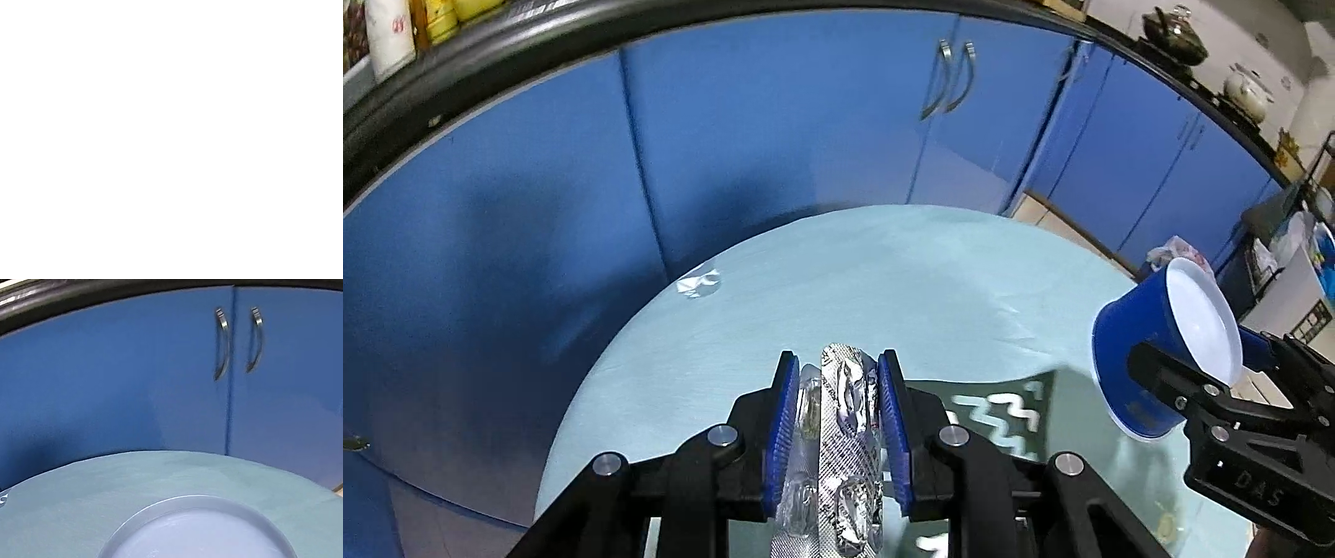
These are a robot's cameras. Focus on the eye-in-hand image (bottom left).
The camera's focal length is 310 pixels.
Tell me how far into the scene point (12, 448) sits, measured from the camera. Point (12, 448) sits about 34.4 cm away.
Tell me how far into the scene point (269, 362) sits, measured from the camera. Point (269, 362) sits about 50.7 cm away.
Tell me how far into the scene point (184, 380) sits, measured from the camera. Point (184, 380) sits about 43.9 cm away.
Tell me how far into the scene point (27, 530) sits, measured from the camera. Point (27, 530) sits about 25.8 cm away.
Tell me how far into the scene point (190, 425) sits, measured from the camera. Point (190, 425) sits about 48.5 cm away.
Tell me how far into the scene point (185, 307) sits, measured from the camera. Point (185, 307) sits about 38.4 cm away.
Give the 3D distance separating point (140, 461) and point (190, 425). Close to 17.1 cm.
